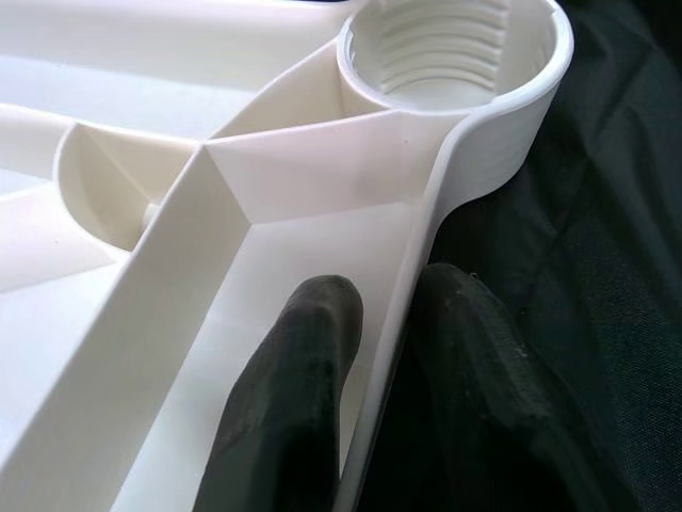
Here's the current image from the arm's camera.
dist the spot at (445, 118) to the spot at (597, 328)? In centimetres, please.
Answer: 6.2
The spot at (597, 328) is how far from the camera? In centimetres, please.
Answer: 10.5
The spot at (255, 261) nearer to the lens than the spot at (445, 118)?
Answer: No
